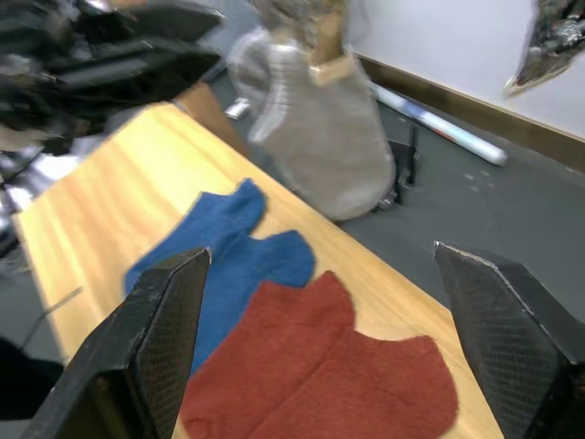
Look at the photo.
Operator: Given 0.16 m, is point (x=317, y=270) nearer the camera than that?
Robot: Nope.
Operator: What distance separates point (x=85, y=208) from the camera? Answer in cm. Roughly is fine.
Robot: About 51 cm.
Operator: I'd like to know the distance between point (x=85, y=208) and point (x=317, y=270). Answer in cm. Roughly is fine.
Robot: About 37 cm.
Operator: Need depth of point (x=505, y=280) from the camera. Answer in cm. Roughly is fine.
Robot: About 7 cm.
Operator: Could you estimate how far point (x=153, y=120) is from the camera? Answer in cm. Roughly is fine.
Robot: About 58 cm.
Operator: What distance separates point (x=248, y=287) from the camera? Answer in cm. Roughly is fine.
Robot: About 34 cm.
